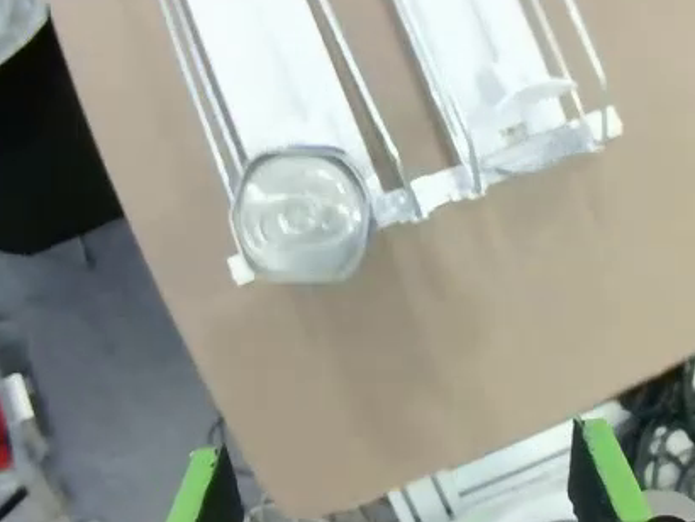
Input: The dispenser sits toward which compass direction, east or west, if this photo was taken with the camera level and looking south?
Output: West
Input: Turn this picture through a full turn: is the dispenser then on the left or right of it?
Output: Right
